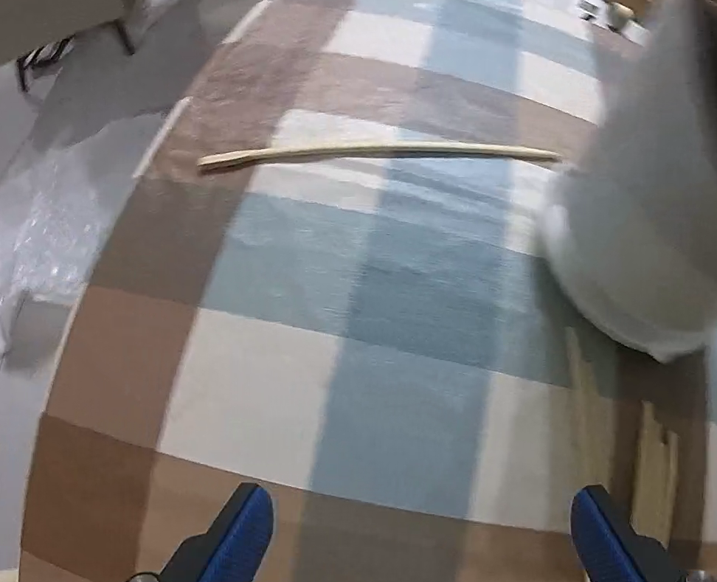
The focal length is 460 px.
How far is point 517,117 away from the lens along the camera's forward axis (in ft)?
0.830

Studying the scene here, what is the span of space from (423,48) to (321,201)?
0.150 m

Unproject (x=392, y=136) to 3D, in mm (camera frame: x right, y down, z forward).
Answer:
(16, -84, 236)

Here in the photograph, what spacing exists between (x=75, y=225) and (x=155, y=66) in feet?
1.289

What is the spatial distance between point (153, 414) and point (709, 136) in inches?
8.53

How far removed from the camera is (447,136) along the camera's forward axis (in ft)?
0.786

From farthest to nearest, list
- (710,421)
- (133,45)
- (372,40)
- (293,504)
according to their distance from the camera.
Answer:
(133,45) → (372,40) → (710,421) → (293,504)

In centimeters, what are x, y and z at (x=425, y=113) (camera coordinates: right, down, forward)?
(3.5, -10.4, 24.7)

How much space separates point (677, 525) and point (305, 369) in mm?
188

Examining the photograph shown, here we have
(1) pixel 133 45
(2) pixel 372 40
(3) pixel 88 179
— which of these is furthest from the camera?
(1) pixel 133 45

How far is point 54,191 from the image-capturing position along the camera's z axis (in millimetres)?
609

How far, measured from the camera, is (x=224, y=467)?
0.161 m

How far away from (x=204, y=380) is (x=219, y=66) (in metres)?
0.203

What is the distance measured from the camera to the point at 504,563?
148 mm

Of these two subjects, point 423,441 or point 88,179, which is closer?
point 423,441

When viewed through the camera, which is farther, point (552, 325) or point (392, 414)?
point (552, 325)

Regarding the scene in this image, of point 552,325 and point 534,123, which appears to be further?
point 534,123

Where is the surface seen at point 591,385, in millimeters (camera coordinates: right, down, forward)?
(104, 40, 182)

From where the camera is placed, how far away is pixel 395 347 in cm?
18.5

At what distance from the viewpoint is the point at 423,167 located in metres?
0.228

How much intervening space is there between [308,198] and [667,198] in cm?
15.4

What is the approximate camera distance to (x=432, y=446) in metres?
0.168

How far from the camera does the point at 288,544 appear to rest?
15.0 centimetres
